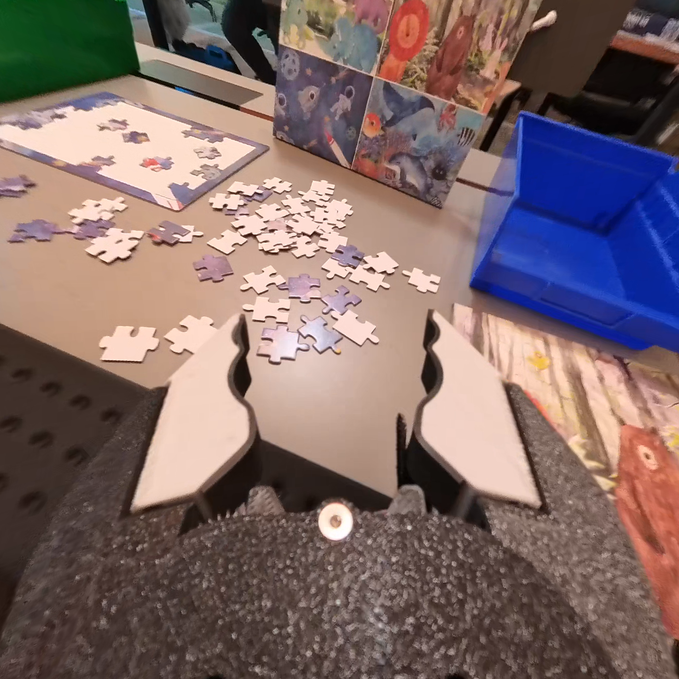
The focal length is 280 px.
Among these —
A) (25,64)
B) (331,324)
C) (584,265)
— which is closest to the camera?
(331,324)

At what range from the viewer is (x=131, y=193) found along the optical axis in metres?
0.326

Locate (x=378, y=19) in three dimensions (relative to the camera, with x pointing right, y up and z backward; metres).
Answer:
(0.046, 0.379, -0.337)

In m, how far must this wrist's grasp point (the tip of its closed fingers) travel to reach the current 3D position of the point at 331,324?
0.108

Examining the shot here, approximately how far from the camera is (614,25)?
0.957ft

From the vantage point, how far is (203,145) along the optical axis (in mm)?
415

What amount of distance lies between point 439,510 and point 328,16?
0.530 metres

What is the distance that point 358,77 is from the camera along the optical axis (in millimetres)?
375

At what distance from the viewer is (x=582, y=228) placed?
0.439m

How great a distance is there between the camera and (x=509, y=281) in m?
0.282

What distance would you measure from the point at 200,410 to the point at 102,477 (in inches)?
0.94

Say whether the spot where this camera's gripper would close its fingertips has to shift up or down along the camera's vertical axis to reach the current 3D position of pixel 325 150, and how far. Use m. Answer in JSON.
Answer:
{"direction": "up", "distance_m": 0.279}

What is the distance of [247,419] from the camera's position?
7.6 cm

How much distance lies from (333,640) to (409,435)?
7.09 inches

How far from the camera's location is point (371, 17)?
339mm

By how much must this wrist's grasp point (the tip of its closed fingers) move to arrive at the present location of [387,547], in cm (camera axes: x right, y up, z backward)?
(0.9, -5.0, 10.4)

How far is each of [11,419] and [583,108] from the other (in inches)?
98.41

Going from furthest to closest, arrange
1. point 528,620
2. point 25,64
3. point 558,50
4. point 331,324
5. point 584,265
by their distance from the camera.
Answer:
point 25,64 → point 584,265 → point 558,50 → point 331,324 → point 528,620

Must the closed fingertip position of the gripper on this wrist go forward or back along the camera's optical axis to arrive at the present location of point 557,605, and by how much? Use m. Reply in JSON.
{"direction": "back", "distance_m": 0.110}

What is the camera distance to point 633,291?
0.342 m

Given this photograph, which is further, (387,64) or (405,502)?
(387,64)

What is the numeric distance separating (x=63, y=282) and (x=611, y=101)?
8.143ft

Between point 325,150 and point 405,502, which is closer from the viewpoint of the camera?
point 405,502

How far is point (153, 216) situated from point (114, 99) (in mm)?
335

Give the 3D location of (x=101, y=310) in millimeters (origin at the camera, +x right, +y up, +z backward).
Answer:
(-193, 23, -231)

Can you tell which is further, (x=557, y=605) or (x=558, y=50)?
(x=558, y=50)

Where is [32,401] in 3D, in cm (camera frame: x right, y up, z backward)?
(-17.9, -3.6, -16.6)
